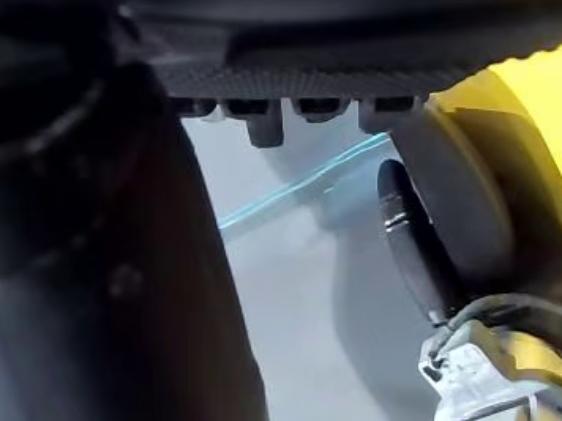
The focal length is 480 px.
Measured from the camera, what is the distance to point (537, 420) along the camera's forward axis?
0.678 ft

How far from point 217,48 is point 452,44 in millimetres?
32

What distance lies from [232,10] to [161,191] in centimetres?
2.4

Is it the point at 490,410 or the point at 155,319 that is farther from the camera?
the point at 490,410

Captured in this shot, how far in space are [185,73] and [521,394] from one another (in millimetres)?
213

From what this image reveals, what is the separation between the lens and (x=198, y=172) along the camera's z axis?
70 millimetres

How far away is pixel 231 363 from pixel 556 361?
21.8cm

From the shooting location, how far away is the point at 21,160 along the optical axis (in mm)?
43

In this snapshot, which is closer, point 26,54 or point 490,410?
point 26,54

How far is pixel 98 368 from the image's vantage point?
5.0 cm

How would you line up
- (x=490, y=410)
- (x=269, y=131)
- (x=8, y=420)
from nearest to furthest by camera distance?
(x=8, y=420) → (x=269, y=131) → (x=490, y=410)

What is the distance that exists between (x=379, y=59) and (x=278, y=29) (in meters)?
0.017

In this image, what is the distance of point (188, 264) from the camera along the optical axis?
0.063 m

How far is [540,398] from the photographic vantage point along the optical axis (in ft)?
0.701

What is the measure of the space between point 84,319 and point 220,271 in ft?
0.086

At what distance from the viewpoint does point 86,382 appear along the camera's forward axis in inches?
1.96

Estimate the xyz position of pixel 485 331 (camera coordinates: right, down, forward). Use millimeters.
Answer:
(101, 61, 243)

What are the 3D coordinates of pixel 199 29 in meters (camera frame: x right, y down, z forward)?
(-0.010, -0.023, 0.060)

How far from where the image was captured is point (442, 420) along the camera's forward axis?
22.9 centimetres

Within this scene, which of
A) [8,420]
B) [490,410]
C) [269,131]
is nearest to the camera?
[8,420]

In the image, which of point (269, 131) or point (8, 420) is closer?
point (8, 420)

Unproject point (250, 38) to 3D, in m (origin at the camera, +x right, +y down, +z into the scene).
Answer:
(-0.004, -0.023, 0.062)

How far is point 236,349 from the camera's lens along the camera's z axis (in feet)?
0.241
